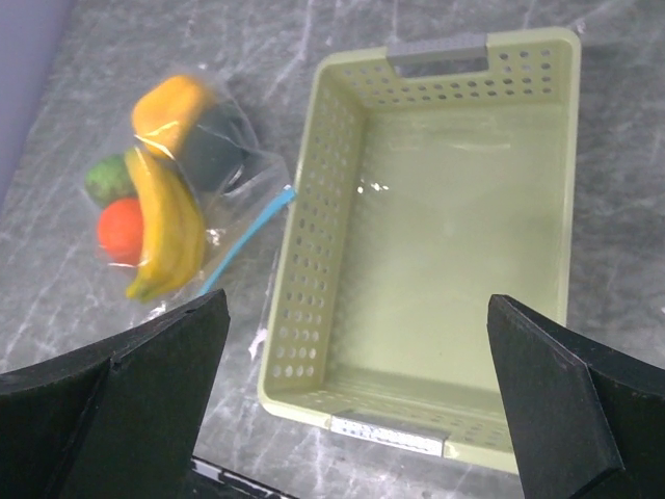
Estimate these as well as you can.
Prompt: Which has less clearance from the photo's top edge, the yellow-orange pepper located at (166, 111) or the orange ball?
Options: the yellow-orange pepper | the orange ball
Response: the yellow-orange pepper

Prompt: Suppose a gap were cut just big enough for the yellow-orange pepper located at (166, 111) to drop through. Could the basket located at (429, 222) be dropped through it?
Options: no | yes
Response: no

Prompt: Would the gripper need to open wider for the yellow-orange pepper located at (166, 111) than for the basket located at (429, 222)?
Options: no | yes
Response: no

